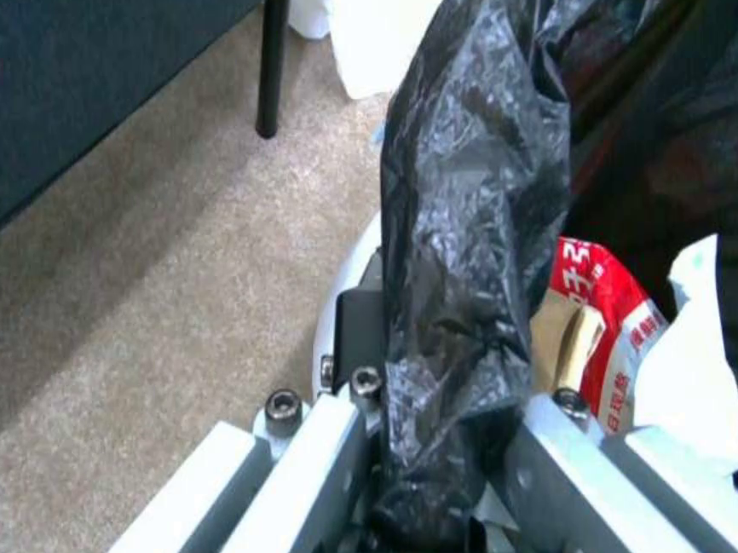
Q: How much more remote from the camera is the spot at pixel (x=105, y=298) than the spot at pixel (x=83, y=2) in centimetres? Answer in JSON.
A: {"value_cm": 20.3}
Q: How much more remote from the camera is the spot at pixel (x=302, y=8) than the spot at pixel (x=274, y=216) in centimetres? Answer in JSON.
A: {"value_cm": 7.2}
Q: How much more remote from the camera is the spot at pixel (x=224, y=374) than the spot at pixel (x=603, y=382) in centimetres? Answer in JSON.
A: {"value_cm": 19.2}
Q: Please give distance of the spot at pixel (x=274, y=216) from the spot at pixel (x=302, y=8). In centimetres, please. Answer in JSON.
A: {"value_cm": 22.6}
